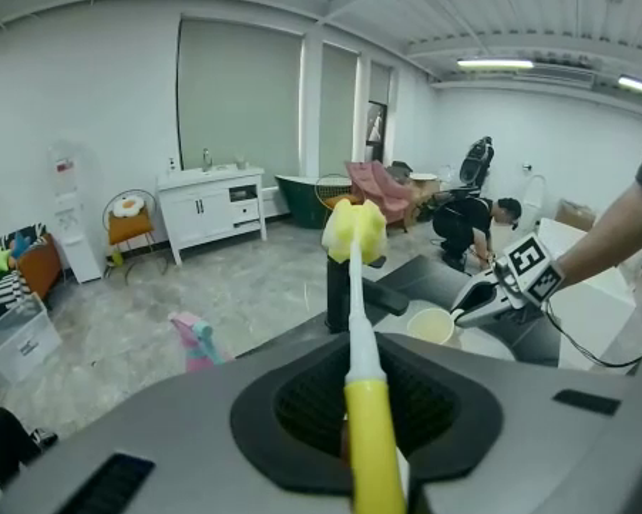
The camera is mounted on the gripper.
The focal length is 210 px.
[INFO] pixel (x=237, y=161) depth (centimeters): 229
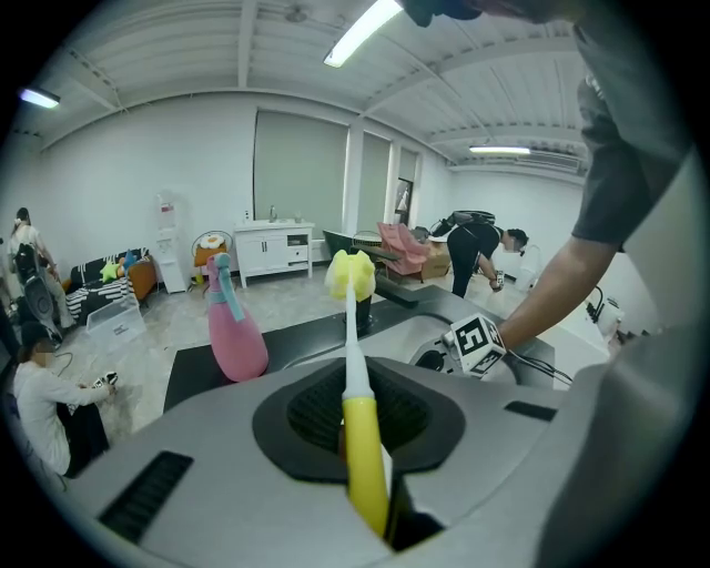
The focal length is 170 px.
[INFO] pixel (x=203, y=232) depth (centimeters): 181
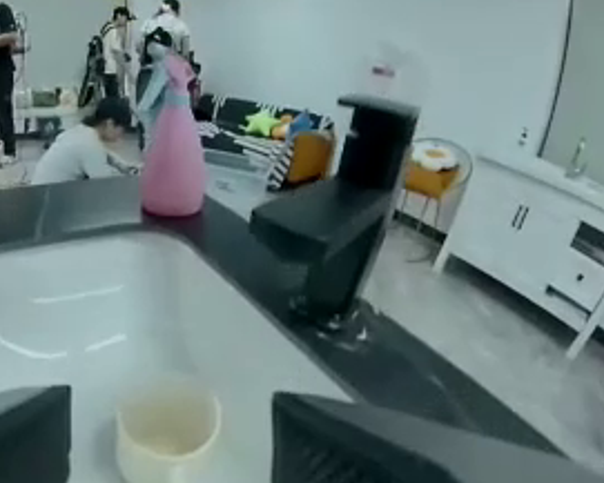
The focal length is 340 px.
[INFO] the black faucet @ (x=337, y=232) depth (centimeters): 19
